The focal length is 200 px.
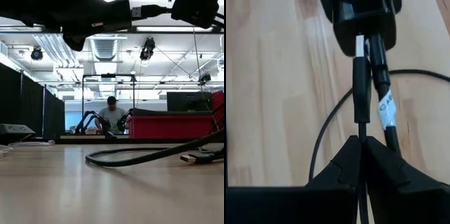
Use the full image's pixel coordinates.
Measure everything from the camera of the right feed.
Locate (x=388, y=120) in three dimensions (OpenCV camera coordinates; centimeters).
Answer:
(2.3, 0.4, 9.0)

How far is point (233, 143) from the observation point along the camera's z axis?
0.342m

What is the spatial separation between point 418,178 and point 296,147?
0.269m

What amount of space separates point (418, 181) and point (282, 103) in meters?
0.301

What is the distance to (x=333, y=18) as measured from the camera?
106mm

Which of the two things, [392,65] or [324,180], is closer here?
[324,180]

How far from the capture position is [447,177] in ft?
0.832

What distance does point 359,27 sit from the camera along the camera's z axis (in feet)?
0.327

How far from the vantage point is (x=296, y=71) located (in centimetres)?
34.3

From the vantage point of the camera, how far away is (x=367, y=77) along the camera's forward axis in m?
0.101

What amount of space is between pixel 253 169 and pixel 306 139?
0.099 meters

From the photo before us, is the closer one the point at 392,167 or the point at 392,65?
the point at 392,167

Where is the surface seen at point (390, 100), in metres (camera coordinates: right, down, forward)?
(0.025, -0.005, 0.094)

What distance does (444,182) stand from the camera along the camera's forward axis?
0.831 feet

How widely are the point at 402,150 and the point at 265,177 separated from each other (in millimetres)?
209

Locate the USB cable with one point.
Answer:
[361,93]

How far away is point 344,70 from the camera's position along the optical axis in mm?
322
